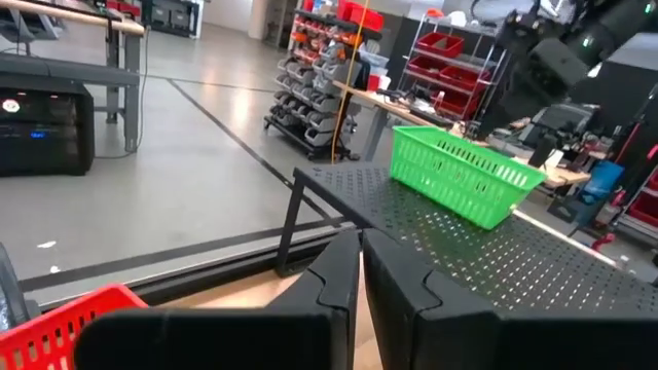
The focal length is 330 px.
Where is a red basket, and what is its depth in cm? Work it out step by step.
Position in the image: (428, 42)
Endpoints: (418, 39), (462, 49)
Apparent size = sqrt((462 - 418)^2 + (49 - 39)^2) = 45 px
True size ≈ 66.5 cm
Depth = focal length * true size / apparent size = 330 * 66.5 / 45 = 487.7 cm
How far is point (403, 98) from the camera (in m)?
2.673
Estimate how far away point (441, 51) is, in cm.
471.6
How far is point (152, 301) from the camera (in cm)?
30.5
